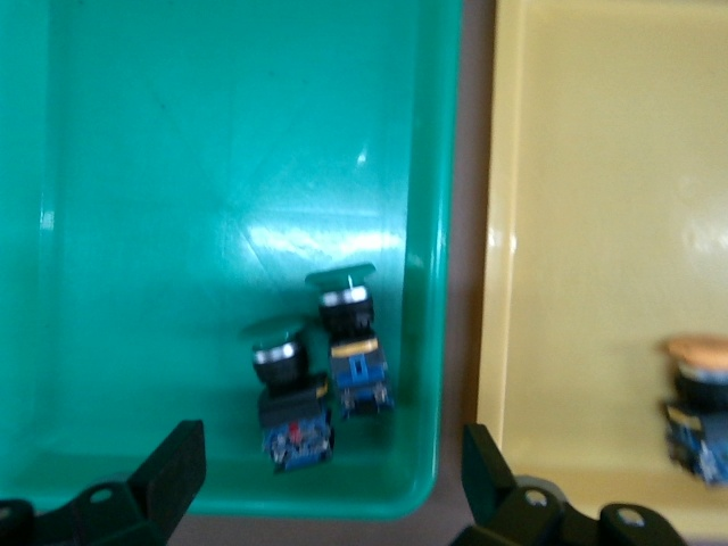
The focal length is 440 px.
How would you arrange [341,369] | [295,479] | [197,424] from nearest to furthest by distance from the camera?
[197,424], [341,369], [295,479]

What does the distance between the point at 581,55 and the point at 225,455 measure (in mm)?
320

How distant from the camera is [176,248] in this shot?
25.7cm

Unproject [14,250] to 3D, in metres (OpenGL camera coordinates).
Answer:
(-0.195, 0.013, -0.241)

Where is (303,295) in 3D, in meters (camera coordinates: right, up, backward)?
(-0.038, -0.012, -0.261)

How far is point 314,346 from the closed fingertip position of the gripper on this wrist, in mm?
100

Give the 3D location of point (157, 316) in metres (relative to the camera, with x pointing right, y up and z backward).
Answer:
(-0.123, -0.024, -0.257)

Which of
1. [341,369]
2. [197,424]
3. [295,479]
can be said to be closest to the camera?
[197,424]

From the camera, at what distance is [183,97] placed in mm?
255

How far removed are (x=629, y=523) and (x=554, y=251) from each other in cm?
19.1

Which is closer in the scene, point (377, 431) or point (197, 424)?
point (197, 424)

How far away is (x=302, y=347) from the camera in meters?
0.238

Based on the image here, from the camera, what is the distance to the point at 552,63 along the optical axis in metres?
0.260

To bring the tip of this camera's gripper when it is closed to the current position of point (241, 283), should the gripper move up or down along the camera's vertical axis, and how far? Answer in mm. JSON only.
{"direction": "up", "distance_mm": 55}

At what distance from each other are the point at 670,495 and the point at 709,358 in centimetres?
8.4

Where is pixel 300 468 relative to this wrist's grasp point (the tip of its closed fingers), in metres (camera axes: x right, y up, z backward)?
(-0.025, -0.044, -0.073)

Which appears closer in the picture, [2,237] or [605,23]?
[2,237]

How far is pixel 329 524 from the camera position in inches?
10.41

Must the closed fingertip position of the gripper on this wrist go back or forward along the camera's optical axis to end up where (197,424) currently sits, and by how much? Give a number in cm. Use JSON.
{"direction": "back", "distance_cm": 1.9}

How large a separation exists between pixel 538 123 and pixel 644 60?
0.075 m

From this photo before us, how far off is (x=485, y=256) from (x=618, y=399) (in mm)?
129

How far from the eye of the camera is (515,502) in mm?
103

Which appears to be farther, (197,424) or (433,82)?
(433,82)

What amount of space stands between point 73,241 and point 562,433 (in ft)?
1.027

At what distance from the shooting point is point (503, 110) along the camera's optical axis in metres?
0.232

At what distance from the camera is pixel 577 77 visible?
0.261 metres

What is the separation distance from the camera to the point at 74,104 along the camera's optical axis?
253 mm
